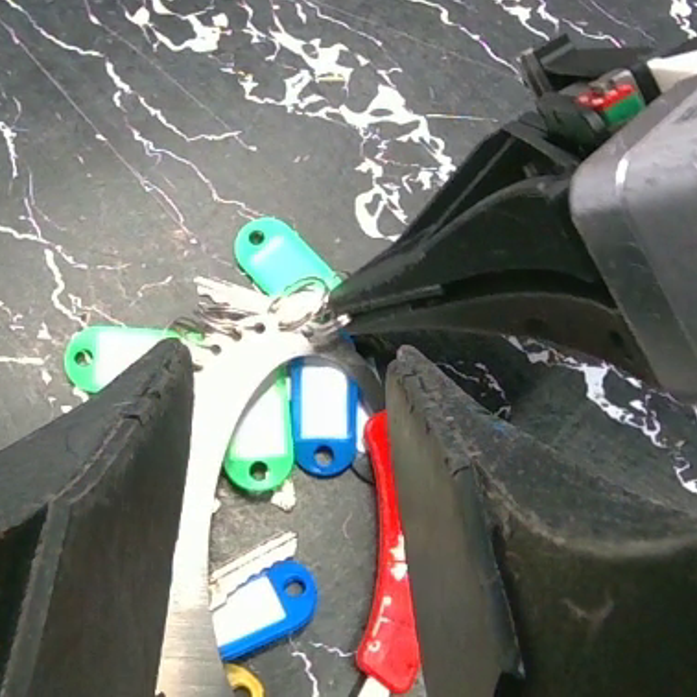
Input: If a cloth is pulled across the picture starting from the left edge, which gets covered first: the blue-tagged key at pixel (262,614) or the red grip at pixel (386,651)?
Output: The blue-tagged key.
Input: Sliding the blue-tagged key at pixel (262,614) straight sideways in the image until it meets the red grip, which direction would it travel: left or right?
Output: Right.
